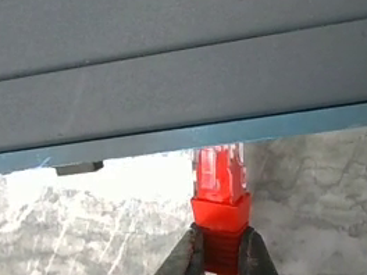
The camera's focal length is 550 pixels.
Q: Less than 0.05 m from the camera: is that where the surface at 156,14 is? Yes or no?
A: no
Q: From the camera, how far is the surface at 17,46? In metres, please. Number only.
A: 0.120
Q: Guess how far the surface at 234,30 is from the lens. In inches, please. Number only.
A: 4.2
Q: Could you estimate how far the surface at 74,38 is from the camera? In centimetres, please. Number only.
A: 11.6
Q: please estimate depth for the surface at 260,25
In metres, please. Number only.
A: 0.105
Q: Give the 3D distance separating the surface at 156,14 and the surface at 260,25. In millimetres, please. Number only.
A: 21
